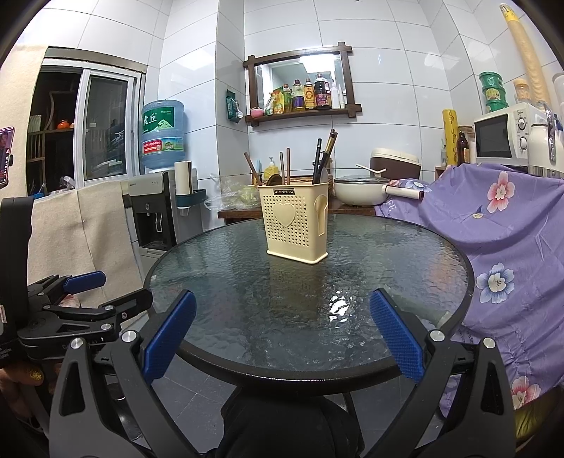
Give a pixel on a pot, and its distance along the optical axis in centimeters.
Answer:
(360, 190), 91.0 centimeters

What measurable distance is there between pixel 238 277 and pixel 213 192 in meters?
0.884

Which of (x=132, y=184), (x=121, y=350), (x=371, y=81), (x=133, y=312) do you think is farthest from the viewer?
(x=371, y=81)

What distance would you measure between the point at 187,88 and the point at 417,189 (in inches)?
54.80

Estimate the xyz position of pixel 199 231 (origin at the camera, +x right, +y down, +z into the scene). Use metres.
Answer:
(-0.498, 0.027, 1.244)

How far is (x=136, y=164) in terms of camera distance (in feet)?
3.607

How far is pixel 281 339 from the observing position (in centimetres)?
23.1

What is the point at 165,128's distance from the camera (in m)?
0.941

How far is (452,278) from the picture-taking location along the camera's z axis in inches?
11.61

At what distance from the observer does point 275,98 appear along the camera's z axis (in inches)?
48.98

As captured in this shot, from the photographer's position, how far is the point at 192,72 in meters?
1.015

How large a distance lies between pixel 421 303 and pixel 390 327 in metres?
0.234

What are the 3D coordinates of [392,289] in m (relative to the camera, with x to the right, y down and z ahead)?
(0.176, 0.099, 0.305)

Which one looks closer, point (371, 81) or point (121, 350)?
point (121, 350)

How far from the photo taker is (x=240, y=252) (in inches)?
20.99

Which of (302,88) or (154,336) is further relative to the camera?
(302,88)

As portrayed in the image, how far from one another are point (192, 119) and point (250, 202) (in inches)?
24.80

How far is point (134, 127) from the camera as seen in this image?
1.031m
